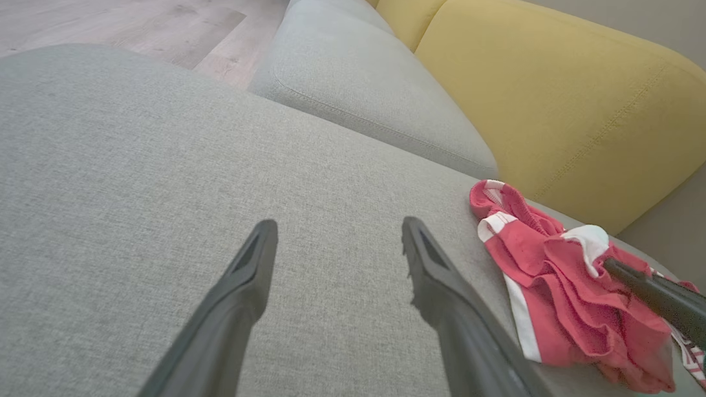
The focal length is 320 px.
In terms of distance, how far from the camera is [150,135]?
0.241 m

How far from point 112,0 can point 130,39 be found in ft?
1.464

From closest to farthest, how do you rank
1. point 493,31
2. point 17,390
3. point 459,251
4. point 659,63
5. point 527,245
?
point 17,390, point 527,245, point 459,251, point 659,63, point 493,31

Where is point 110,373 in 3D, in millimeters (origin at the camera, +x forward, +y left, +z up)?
(126, 103, -75)

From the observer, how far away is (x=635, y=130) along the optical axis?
1.922ft

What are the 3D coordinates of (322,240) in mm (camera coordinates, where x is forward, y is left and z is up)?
(228, 22, -31)

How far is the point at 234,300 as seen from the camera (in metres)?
0.072

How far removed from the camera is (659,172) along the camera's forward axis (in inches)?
25.52

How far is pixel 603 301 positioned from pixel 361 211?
18.6cm

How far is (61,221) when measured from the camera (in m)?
0.161

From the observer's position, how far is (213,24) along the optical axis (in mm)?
1649

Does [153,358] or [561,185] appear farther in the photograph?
[561,185]

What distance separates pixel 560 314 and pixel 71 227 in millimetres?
315

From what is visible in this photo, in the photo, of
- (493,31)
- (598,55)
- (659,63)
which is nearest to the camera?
(659,63)

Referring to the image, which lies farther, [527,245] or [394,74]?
[394,74]

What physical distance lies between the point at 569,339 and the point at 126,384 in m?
0.267

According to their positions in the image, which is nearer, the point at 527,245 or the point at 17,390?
the point at 17,390

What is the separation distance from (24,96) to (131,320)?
0.218 metres

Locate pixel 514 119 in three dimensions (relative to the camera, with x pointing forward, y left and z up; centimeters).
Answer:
(78.6, -39.5, 19.4)

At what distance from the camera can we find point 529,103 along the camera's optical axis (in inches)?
29.94

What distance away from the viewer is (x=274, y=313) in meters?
0.174

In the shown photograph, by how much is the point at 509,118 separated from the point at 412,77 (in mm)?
267

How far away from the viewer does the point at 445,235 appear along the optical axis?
0.974 feet
